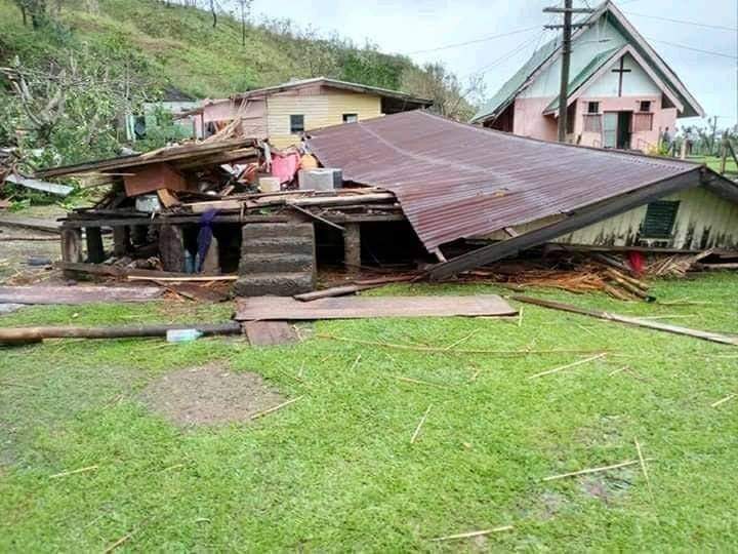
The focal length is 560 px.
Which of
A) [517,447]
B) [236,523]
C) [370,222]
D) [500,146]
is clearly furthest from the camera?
[500,146]

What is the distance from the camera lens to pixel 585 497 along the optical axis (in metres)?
2.32

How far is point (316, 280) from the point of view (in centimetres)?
534

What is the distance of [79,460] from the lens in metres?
2.58

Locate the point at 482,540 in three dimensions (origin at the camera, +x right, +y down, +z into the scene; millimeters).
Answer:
(425, 985, 2082)

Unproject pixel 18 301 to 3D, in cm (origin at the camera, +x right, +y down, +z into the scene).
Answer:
(-327, 23, 520)

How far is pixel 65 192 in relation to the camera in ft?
43.8

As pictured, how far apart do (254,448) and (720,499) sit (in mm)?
2027

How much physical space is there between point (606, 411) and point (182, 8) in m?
53.4

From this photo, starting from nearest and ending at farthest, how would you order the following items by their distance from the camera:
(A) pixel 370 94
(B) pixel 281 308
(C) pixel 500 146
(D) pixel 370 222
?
(B) pixel 281 308 < (D) pixel 370 222 < (C) pixel 500 146 < (A) pixel 370 94

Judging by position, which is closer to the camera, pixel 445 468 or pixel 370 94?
pixel 445 468

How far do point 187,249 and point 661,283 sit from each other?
5.02m

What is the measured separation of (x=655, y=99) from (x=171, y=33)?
116 ft

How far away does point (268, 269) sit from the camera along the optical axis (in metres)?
5.23

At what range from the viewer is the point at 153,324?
169 inches

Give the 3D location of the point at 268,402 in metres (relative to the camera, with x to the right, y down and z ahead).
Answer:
(-0.57, 0.70, 3.11)

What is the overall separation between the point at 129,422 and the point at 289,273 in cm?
247

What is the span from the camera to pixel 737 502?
2.27 meters

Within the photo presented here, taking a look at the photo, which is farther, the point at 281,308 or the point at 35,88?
the point at 35,88

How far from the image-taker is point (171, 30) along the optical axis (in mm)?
42625

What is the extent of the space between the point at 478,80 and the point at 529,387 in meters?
34.8

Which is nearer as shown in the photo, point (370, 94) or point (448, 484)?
point (448, 484)

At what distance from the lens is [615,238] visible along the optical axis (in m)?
6.00
